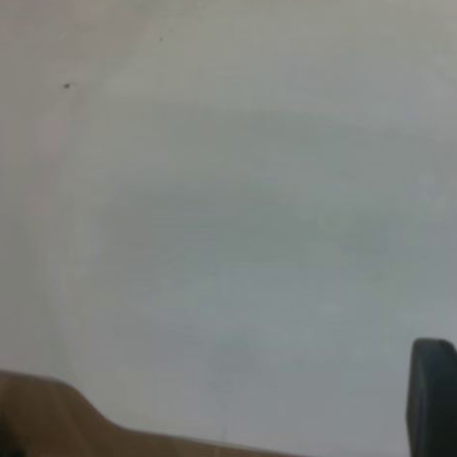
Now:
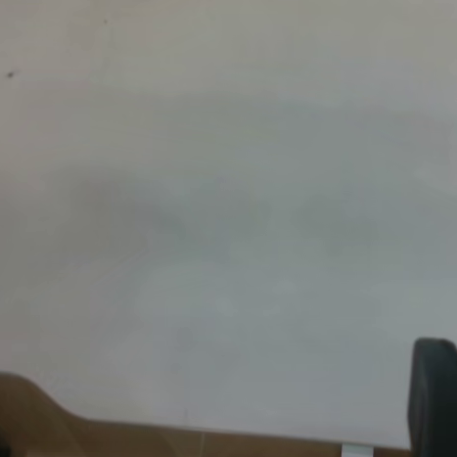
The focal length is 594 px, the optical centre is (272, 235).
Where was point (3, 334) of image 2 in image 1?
[49, 342]
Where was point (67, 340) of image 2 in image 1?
[111, 352]
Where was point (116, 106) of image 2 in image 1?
[169, 125]
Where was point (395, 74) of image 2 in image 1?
[444, 107]
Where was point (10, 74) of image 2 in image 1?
[67, 85]
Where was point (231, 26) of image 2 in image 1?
[283, 53]
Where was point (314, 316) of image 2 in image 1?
[356, 343]
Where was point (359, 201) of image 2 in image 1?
[404, 230]
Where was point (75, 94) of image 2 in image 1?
[130, 112]
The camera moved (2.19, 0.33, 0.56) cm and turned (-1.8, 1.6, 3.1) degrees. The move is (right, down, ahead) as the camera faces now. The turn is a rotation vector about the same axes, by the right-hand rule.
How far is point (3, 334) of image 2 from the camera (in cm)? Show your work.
Same point in image 1: (49, 342)
Lens distortion: small
With the camera's turn undone = (49, 342) rotated by (1.8, -1.6, -3.1) degrees = (37, 336)
Disparity in x = 37 − 3 = 34 px
Pixels from centre = 37 − 272 = -235 px
Depth = (focal length × move right − pixels from centre × move ahead) / disparity = (594 × 2.19 − (-235) × 0.56) / 34 = (1300.86 − (-131.6)) / 34 = 1432.46 / 34 = 42.1 cm
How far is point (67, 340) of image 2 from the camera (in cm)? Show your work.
Same point in image 1: (111, 352)
Lens distortion: small
With the camera's turn undone = (111, 352) rotated by (1.8, -1.6, -3.1) degrees = (100, 343)
Disparity in x = 100 − 67 = 33 px
Pixels from centre = 100 − 272 = -172 px
Depth = (focal length × move right − pixels from centre × move ahead) / disparity = (594 × 2.19 − (-172) × 0.56) / 33 = (1300.86 − (-96.32)) / 33 = 1397.18 / 33 = 42.3 cm
